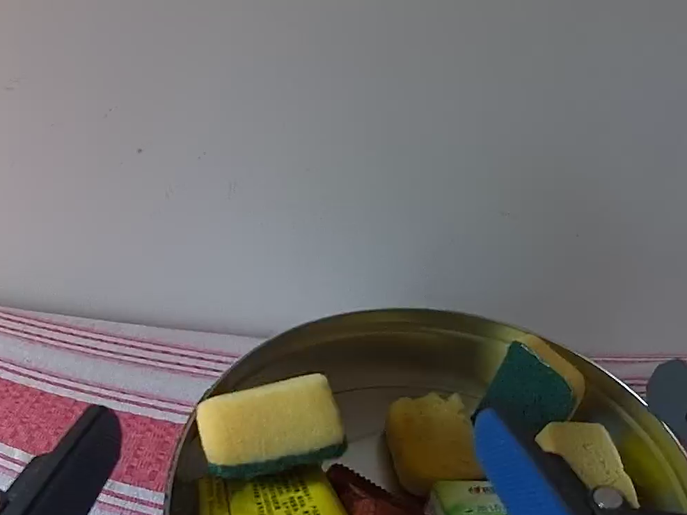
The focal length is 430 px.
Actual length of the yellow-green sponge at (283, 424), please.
Roughly 4.1 centimetres.

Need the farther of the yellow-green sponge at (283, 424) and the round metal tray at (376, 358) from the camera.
My answer is the round metal tray.

